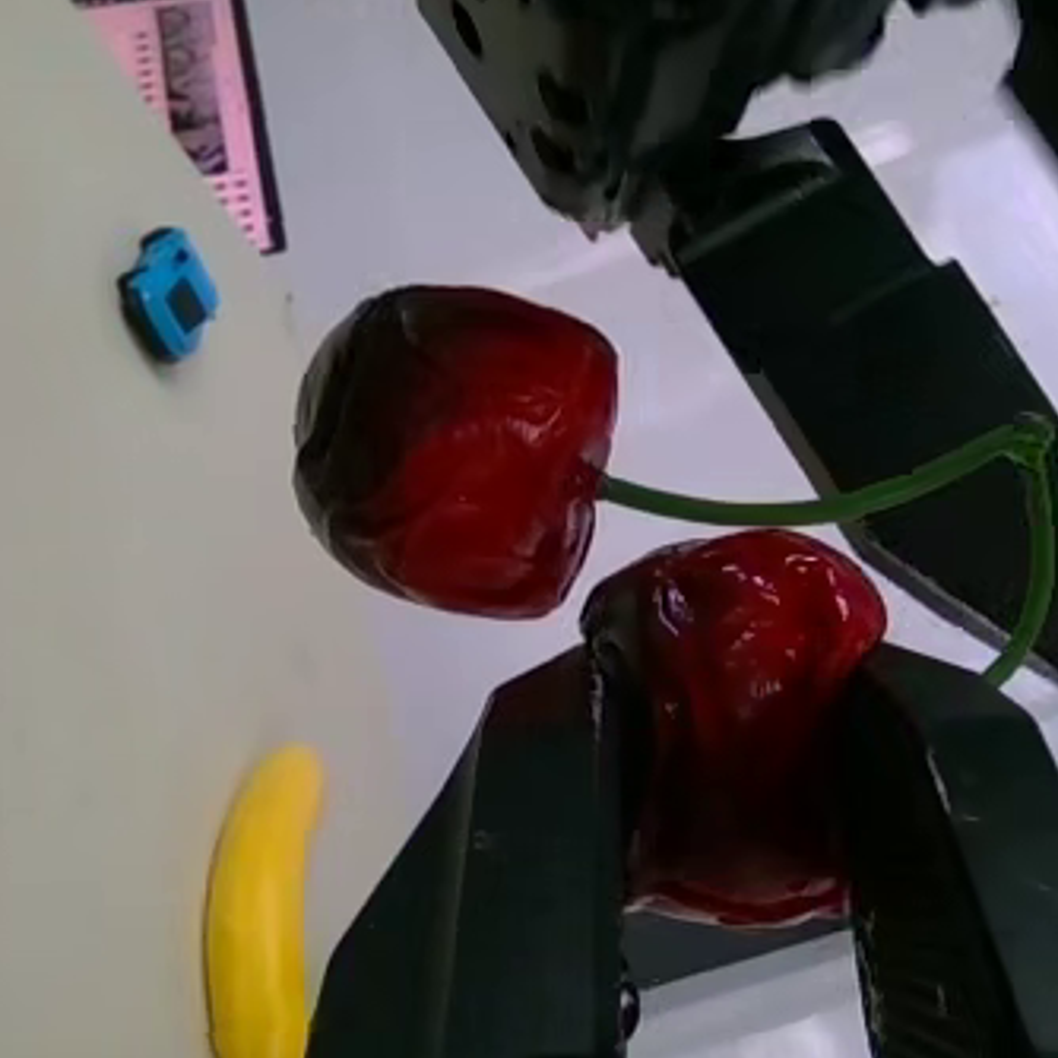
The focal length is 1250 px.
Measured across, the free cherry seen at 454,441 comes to 2.8 cm.
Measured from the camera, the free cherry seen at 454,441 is 10.5 cm away.
